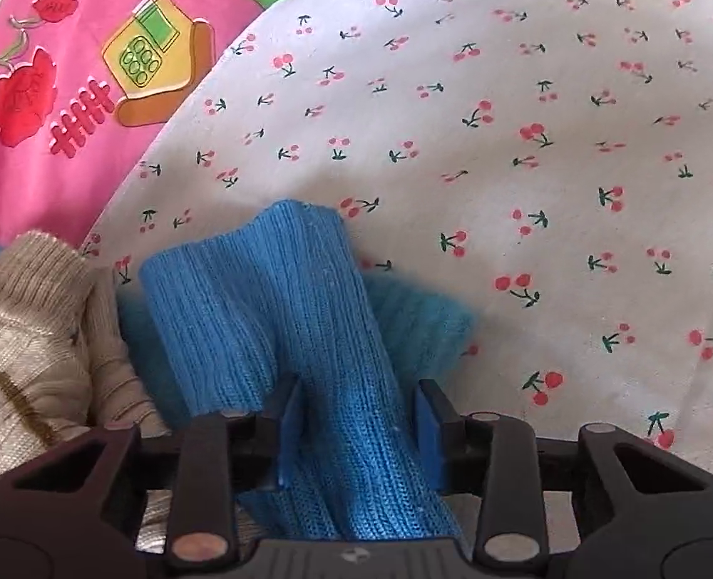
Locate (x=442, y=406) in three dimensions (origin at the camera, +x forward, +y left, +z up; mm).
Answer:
(122, -20, -28)

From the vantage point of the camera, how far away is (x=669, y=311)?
0.172 m

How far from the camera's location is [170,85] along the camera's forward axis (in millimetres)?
279

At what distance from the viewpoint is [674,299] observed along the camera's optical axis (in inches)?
6.82

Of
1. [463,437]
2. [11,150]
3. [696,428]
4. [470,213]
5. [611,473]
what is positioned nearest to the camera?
[611,473]

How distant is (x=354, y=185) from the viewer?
236 millimetres

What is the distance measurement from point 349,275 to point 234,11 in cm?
21.8

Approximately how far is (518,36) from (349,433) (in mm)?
226

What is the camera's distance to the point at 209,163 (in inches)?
10.67

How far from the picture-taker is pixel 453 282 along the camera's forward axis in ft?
0.659

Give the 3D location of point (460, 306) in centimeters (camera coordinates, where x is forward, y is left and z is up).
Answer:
(17.8, -3.5, -0.6)

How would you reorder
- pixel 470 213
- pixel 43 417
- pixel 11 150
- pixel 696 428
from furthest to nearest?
pixel 11 150, pixel 470 213, pixel 696 428, pixel 43 417

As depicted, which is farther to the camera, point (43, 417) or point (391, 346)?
point (391, 346)

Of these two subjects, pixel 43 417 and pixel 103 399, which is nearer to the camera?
pixel 43 417

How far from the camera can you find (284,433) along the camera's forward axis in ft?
0.379

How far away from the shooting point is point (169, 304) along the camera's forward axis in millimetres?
178

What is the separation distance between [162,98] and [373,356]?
0.700 feet

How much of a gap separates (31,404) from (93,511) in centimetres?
8.9

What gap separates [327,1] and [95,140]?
164 millimetres

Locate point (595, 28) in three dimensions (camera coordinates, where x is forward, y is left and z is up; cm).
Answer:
(24.4, -13.2, 14.1)

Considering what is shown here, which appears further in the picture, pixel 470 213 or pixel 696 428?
pixel 470 213

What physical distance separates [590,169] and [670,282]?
6.0 centimetres

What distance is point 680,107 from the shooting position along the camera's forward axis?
209 mm
